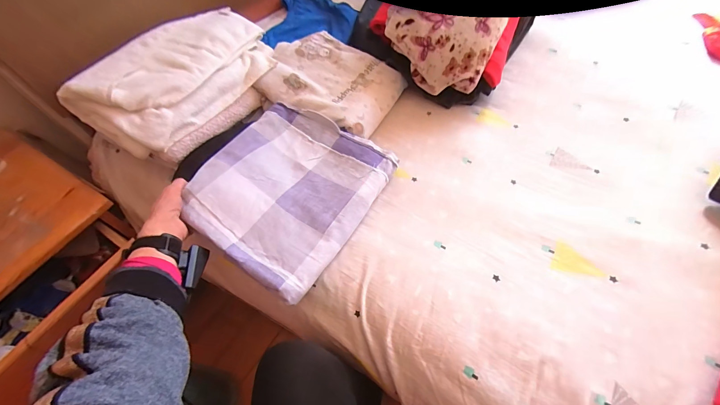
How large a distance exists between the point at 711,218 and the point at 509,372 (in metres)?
0.46

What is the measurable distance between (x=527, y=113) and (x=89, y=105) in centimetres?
82.0

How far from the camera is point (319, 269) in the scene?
0.49m

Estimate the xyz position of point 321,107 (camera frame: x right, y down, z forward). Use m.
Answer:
(-0.080, -0.196, 0.655)

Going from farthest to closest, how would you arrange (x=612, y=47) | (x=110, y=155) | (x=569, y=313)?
(x=612, y=47)
(x=110, y=155)
(x=569, y=313)

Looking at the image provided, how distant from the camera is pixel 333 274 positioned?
0.50m

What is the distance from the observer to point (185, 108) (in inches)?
22.30

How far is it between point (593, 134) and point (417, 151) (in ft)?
1.15

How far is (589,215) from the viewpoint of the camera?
0.55 metres

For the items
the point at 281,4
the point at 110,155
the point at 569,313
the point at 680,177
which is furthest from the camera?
the point at 281,4

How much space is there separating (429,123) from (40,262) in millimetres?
740

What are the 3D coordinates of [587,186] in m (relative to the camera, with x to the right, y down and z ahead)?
(0.416, -0.030, 0.579)

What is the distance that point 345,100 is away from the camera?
658mm

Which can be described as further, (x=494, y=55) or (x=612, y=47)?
(x=612, y=47)

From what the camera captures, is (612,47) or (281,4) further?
(281,4)

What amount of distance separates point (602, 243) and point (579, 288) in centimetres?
9.7

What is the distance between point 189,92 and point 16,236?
1.189 feet

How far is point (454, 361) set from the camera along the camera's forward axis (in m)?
0.43

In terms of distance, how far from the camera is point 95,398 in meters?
0.23

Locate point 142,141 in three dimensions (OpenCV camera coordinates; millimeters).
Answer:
(-361, -102, 527)

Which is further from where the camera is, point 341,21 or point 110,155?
point 341,21

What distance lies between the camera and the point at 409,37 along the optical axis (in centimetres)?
63.9

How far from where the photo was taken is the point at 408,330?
45.3 centimetres
